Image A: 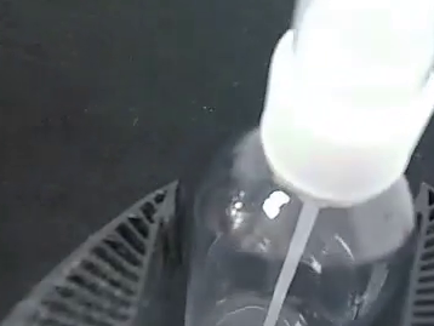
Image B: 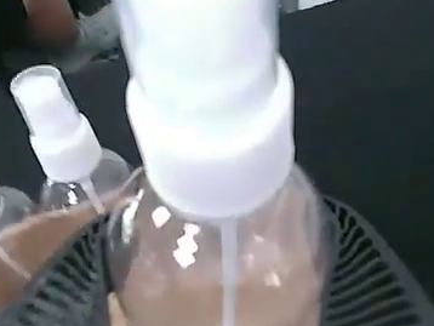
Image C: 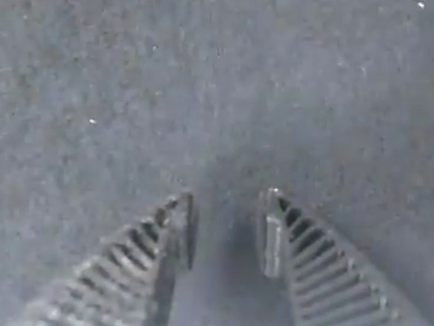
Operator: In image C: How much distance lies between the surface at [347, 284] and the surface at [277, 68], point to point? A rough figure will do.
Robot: Around 7 centimeters
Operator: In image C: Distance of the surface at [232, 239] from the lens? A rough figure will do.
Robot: Around 16 centimeters
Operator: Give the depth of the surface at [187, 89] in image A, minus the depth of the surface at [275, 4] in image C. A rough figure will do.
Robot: 6 centimeters
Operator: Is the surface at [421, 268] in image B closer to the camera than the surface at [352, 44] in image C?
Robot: Nope
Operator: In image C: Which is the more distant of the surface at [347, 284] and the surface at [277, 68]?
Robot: The surface at [277, 68]
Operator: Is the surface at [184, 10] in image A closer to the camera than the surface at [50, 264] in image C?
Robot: Nope
